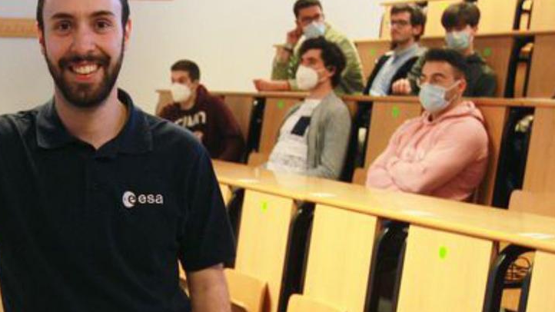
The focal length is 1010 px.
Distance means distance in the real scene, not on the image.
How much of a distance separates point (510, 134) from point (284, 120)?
4.42 feet

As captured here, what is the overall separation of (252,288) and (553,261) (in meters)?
1.12

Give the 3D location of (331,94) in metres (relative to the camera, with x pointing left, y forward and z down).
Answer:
(-0.22, 4.14, -0.25)

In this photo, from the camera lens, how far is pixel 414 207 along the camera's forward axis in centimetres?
274

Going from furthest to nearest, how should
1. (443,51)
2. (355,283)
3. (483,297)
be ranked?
(443,51)
(355,283)
(483,297)

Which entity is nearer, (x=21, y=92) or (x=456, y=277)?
(x=456, y=277)

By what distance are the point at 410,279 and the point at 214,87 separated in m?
4.35

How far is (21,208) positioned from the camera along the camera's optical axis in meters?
1.25

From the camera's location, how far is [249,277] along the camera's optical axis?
118 inches

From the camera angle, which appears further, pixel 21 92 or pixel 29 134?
pixel 21 92

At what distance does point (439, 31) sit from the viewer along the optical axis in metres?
6.03

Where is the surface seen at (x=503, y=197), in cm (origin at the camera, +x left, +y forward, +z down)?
(-78, 348, 14)

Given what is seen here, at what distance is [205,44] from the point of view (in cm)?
658

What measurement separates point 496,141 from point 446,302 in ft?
4.18

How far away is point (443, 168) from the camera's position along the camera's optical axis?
134 inches

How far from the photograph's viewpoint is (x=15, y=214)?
1.25 metres

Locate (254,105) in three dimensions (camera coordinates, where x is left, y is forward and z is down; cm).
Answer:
(12, 513, -25)

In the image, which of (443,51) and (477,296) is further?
(443,51)

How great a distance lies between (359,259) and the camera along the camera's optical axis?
2.62 metres

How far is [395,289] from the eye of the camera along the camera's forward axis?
8.33 ft

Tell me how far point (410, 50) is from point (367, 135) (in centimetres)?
84

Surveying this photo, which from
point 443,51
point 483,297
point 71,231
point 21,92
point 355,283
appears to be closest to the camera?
point 71,231

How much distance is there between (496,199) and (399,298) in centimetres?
113
